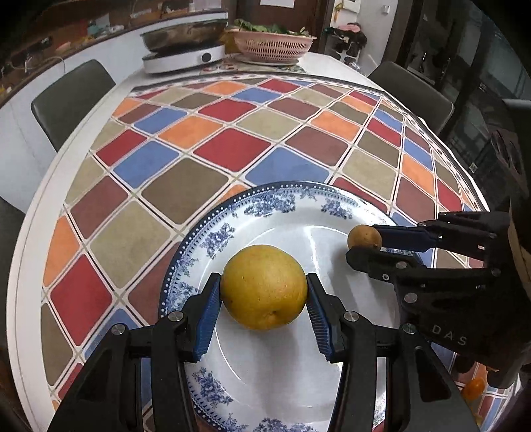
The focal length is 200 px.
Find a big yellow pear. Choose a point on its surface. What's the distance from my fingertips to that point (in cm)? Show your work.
Where the fingertips would meet: pixel (263, 279), depth ≈ 13.1 cm
Big yellow pear: pixel (264, 288), depth ≈ 9.3 cm
Forward = object depth - fingertip depth = 9.3 - 13.1 = -3.8 cm
Right of the fingertips ≈ 0.1 cm
Down from the fingertips ≈ -0.5 cm
Total distance = √(forward² + right² + down²) = √((-3.8)² + 0.1² + (-0.5)²) = 3.8 cm
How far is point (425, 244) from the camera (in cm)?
11.4
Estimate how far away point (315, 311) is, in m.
0.090
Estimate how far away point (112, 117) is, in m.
0.269
